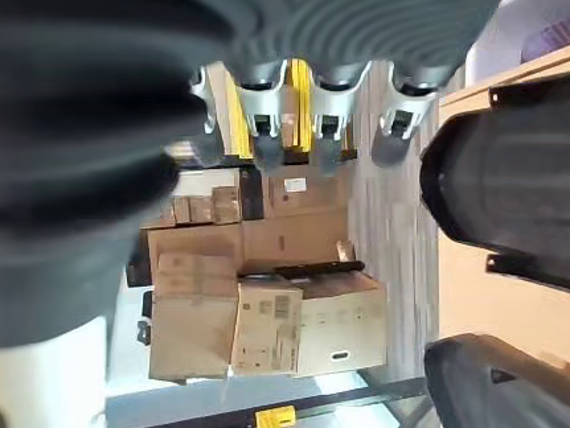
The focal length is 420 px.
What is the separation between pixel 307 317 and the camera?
1.567 metres

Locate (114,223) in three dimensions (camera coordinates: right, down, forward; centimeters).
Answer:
(-3.2, 0.2, 7.5)

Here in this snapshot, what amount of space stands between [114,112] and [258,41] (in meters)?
0.038

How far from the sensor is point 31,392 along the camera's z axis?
89mm

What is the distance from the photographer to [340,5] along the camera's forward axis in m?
0.082

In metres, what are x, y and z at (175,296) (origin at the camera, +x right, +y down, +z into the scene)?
(-0.393, 0.294, 1.457)

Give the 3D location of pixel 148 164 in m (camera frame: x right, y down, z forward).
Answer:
(-0.026, -0.009, 0.077)

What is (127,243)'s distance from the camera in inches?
3.37

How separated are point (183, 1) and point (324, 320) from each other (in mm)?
1591

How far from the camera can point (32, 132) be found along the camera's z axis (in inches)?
2.40

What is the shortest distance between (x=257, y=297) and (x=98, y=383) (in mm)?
1413

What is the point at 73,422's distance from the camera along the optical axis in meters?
0.103

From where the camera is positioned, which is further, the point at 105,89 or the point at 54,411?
the point at 54,411

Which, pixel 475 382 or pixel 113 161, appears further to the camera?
pixel 475 382

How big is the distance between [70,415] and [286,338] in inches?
58.04

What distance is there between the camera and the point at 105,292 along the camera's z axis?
88 millimetres

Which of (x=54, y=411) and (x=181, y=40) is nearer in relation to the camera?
(x=181, y=40)

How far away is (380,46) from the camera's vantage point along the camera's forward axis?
0.096 m

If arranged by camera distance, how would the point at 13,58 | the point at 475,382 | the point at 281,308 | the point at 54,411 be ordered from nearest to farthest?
the point at 13,58
the point at 54,411
the point at 475,382
the point at 281,308

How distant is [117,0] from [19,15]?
13mm

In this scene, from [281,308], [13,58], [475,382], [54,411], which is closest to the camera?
[13,58]

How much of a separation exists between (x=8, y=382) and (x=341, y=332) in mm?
1600

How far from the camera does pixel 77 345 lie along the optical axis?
0.089 meters
